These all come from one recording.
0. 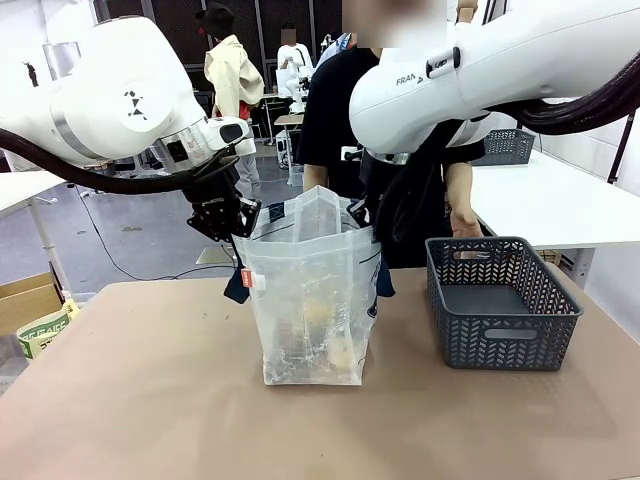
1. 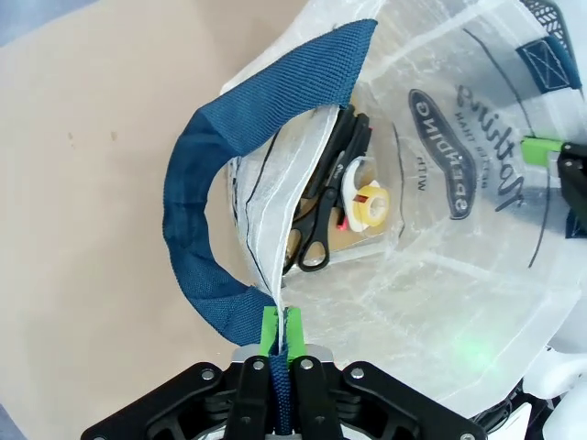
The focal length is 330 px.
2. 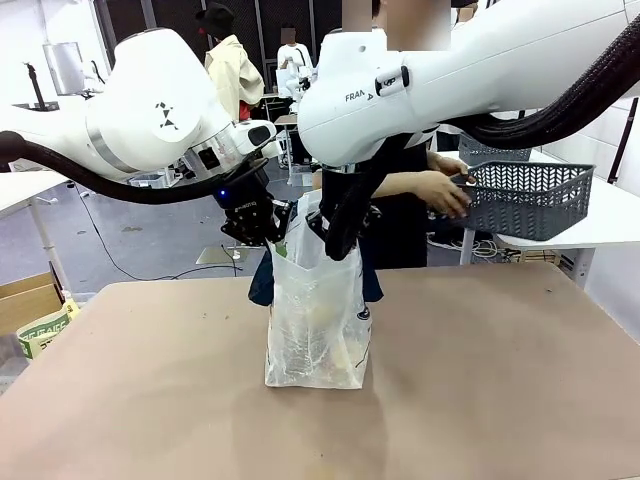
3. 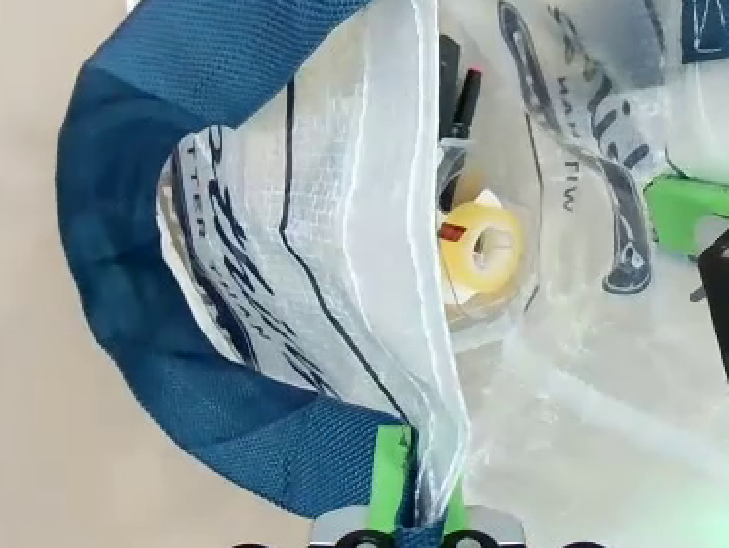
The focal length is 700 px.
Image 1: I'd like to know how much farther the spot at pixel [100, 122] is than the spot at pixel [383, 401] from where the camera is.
Around 23.8 cm
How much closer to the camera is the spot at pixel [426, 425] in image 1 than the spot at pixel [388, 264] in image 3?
4.4 cm
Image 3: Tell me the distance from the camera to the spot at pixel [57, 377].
Around 36.2 cm
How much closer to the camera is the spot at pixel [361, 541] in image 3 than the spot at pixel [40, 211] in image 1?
21.2 cm
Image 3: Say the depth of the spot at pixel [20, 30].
Around 33.7 cm
